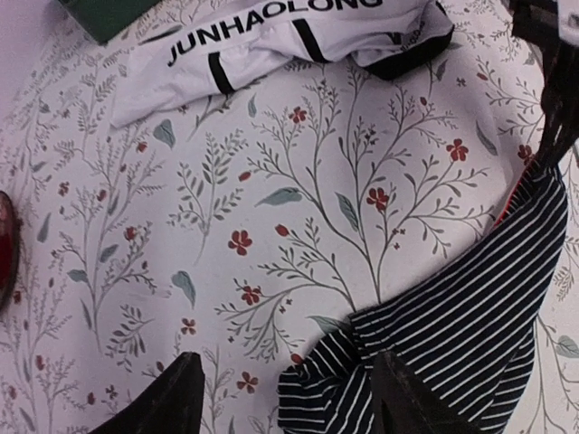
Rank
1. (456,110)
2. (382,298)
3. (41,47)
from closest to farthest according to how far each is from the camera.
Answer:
(382,298), (456,110), (41,47)

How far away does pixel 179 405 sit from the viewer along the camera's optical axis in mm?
72

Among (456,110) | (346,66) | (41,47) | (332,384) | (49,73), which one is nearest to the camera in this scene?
(332,384)

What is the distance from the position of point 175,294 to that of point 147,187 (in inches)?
3.53

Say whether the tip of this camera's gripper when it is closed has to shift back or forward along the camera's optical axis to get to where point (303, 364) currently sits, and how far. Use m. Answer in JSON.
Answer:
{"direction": "forward", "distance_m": 0.075}

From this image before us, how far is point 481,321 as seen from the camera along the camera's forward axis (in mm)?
141

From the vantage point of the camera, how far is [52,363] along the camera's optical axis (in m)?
0.20

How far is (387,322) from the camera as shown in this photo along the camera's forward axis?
0.16 meters

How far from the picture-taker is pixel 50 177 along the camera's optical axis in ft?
0.85

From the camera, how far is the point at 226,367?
0.18 meters

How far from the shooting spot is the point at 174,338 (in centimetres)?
19.1

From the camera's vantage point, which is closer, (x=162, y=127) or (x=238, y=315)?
(x=238, y=315)

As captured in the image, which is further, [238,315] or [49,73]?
[49,73]

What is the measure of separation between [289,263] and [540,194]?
0.574 ft

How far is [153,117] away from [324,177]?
16.6cm

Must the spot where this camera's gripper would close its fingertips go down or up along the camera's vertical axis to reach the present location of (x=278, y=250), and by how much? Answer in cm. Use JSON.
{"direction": "up", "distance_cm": 2.8}

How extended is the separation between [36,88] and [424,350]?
54.9 cm

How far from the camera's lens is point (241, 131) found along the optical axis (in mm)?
231

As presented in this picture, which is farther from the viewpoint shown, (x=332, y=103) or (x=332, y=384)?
(x=332, y=103)

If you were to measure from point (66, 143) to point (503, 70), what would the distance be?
44.3 cm

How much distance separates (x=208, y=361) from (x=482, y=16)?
404 mm

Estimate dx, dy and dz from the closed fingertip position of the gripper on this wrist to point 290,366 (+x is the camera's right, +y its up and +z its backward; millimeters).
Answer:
(2, -42, -79)

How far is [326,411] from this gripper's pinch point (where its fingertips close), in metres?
0.07

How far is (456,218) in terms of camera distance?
0.18 meters

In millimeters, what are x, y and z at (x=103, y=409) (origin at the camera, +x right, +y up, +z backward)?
(-145, -156, -180)

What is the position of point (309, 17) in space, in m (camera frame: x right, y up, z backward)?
(0.018, 0.155, -0.212)

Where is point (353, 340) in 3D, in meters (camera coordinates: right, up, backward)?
(0.040, -0.076, -0.171)
